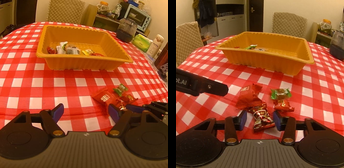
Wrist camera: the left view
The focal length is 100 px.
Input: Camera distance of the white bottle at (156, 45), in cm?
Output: 45.8 cm.
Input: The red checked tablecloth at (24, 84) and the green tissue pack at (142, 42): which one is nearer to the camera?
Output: The red checked tablecloth.
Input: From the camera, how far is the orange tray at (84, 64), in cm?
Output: 25.8 cm.
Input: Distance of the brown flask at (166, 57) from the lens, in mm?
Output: 406 mm.
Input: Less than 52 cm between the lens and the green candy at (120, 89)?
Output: Yes.
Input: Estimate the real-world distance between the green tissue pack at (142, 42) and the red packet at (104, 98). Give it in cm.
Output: 64.2 cm.
